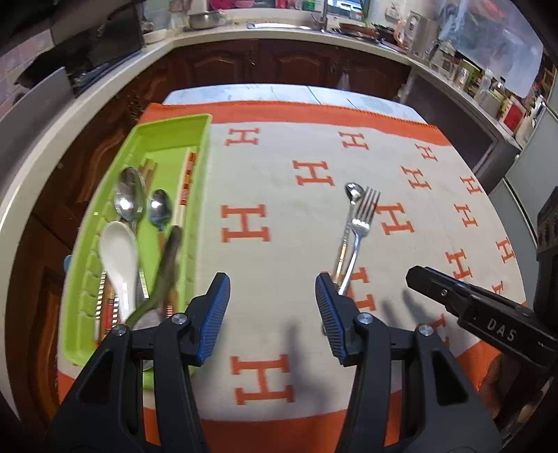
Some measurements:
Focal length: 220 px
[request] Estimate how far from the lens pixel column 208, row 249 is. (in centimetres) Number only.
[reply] 19.6
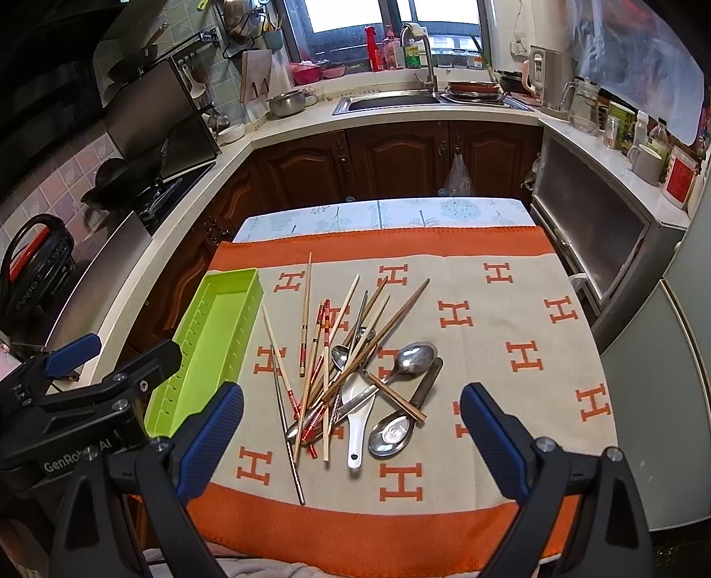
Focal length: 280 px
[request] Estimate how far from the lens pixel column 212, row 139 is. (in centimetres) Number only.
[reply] 80.2
